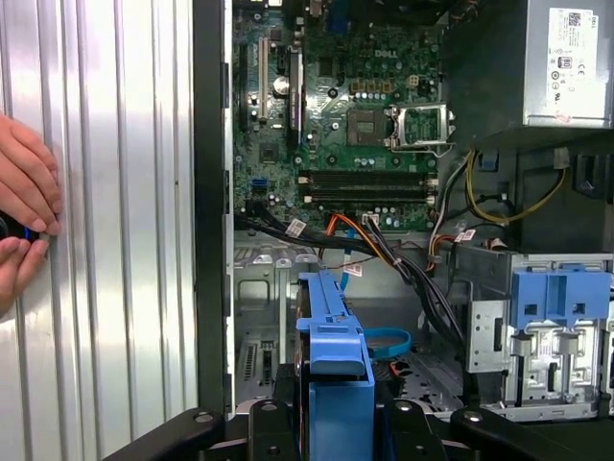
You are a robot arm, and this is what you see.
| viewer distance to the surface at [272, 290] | 45.4 centimeters |
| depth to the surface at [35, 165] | 39.5 centimeters |
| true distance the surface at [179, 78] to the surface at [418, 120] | 27.8 centimeters |
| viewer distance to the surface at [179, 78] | 43.2 centimeters |
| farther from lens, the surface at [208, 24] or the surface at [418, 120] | the surface at [418, 120] |
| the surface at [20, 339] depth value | 43.3 centimeters |
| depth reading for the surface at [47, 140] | 42.2 centimeters |
